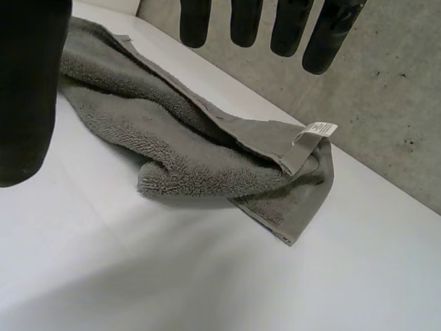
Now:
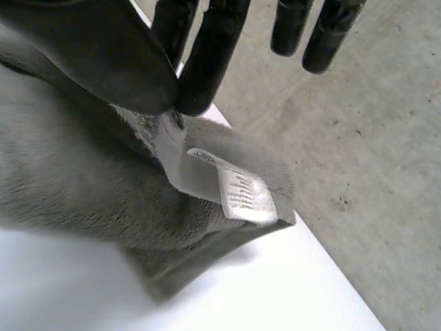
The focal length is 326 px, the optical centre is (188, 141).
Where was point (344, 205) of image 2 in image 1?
[411, 146]
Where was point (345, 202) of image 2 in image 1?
[411, 142]
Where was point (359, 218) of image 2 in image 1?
[429, 153]
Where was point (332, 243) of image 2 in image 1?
[411, 184]
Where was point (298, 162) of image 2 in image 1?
[353, 121]
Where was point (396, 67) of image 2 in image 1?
[422, 5]
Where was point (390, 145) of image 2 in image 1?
[438, 77]
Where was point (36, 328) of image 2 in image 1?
[210, 274]
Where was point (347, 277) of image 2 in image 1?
[436, 212]
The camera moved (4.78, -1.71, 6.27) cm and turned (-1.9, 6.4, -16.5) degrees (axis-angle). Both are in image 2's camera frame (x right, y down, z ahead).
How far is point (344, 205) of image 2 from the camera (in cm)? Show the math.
Same point in image 1: (411, 146)
Lens distortion: small
Without the rotation = (411, 146) rotated by (1.9, -6.4, 16.5) degrees = (353, 189)
Disparity in y = 189 - 205 = -16 px
Pixels from centre = 189 - 141 = 48 px
Depth = (focal length * move down - pixels from centre * move ahead) / disparity = (326 * (-1.71) - 48 * 6.27) / (-16) = (-557.46 - 300.96) / (-16) = -858.42 / (-16) = 53.7 cm
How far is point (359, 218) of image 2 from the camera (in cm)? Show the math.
Same point in image 1: (429, 153)
Lens distortion: small
Without the rotation = (429, 153) rotated by (1.9, -6.4, 16.5) degrees = (366, 200)
Disparity in y = 200 - 218 = -18 px
Pixels from centre = 200 - 141 = 59 px
Depth = (focal length * move down - pixels from centre * move ahead) / disparity = (326 * (-1.71) - 59 * 6.27) / (-18) = (-557.46 - 369.93) / (-18) = -927.39 / (-18) = 51.5 cm
